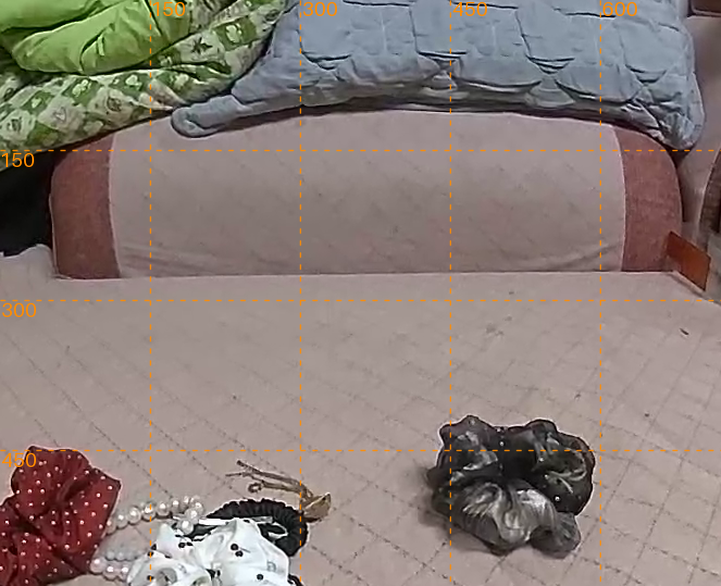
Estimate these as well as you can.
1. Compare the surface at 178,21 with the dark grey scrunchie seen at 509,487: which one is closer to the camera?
The dark grey scrunchie seen at 509,487.
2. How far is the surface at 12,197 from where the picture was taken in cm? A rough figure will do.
78 centimeters.
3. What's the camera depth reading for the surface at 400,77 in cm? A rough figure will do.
75 centimeters.
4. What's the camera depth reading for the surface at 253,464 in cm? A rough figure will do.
42 centimeters.
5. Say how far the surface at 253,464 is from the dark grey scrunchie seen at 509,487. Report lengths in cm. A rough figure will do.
17 centimeters.
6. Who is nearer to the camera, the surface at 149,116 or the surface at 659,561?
The surface at 659,561.
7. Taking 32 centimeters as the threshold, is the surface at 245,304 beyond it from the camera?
Yes.
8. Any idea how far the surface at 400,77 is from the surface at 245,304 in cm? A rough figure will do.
32 centimeters.
